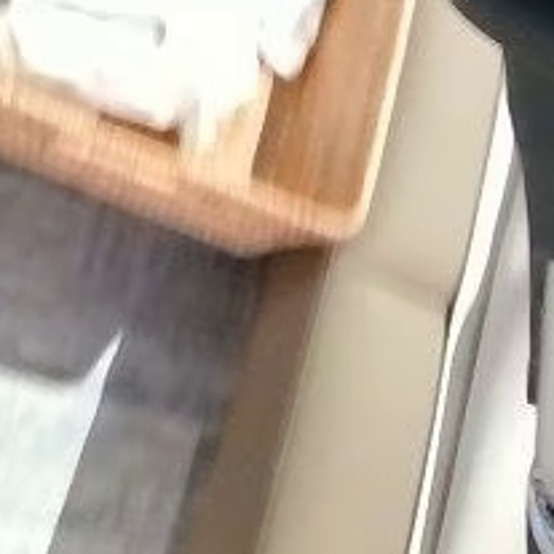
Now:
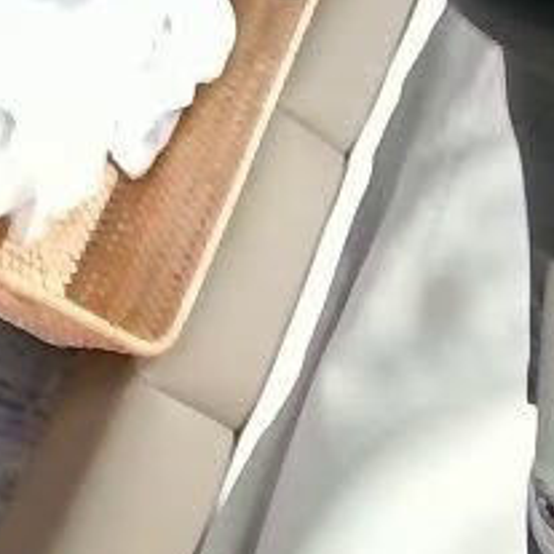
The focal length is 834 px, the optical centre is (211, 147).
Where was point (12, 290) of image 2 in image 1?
[196, 190]
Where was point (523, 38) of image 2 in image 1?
on the gripper
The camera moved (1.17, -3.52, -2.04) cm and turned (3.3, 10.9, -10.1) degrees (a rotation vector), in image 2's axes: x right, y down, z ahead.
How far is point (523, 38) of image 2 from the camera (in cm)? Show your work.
Match in image 1: it moves with the camera, so can't triangulate
Depth by eye ≈ 6.9 cm
